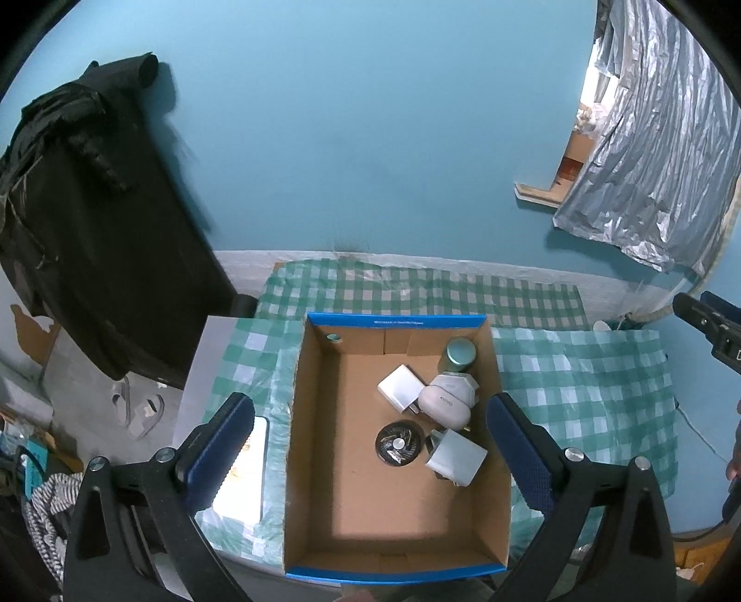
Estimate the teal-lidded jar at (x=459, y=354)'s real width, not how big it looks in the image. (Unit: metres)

0.04 metres

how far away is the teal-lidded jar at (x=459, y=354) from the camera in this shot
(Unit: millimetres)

354 millimetres

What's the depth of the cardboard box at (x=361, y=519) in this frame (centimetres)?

30 centimetres

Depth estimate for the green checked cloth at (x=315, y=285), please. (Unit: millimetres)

919 millimetres

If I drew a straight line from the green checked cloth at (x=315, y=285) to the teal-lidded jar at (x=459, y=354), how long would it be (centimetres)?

65 centimetres

